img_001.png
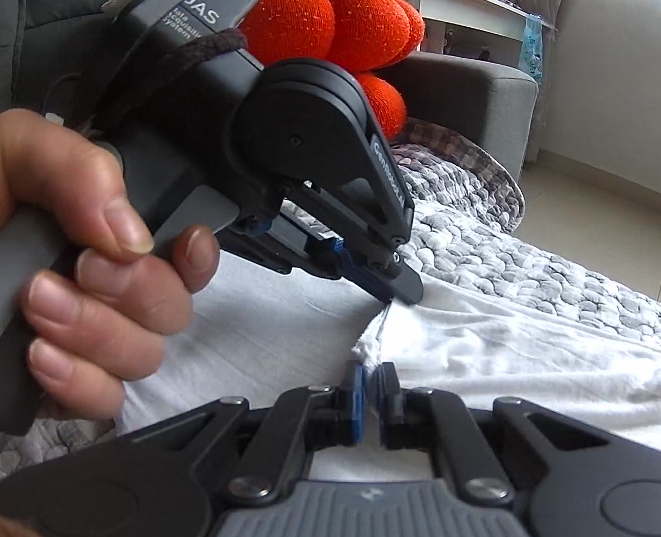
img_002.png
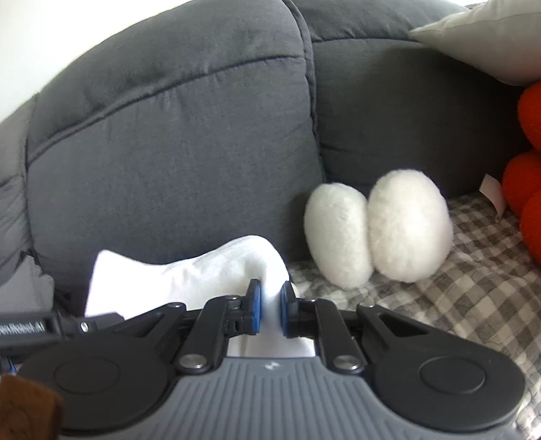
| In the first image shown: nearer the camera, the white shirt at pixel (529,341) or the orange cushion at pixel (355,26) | the white shirt |
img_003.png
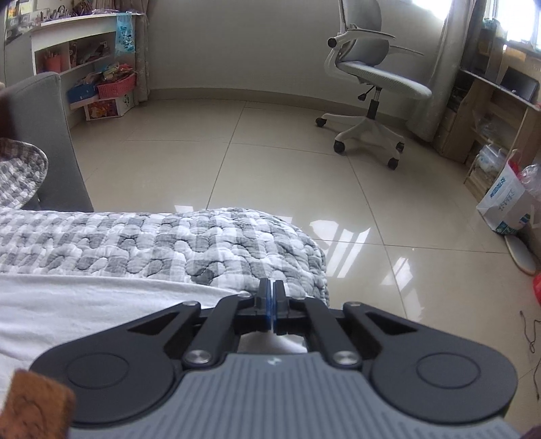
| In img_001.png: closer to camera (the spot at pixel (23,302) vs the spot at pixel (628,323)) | the spot at pixel (23,302) |
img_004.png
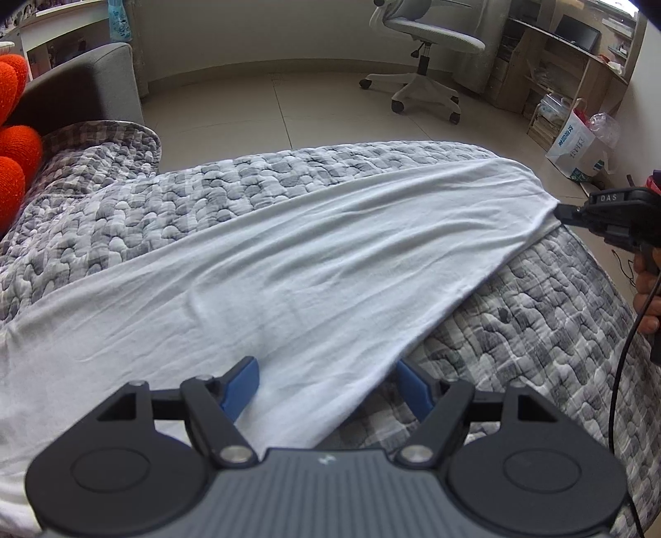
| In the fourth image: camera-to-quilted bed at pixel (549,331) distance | 0.18 metres |
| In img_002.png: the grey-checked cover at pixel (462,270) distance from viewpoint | 0.21 metres |
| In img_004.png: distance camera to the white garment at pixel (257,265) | 0.19 metres |
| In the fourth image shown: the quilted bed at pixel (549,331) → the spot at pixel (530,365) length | 0.04 metres |
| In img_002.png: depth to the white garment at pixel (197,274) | 0.18 metres |
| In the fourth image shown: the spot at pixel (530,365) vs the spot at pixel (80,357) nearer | the spot at pixel (80,357) |
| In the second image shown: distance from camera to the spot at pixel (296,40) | 0.31 metres |
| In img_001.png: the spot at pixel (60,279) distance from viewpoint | 0.09 metres |
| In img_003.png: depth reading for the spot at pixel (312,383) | 0.05 metres |
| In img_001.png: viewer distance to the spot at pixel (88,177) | 0.09 metres |
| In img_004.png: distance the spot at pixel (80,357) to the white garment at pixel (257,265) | 0.13 metres |
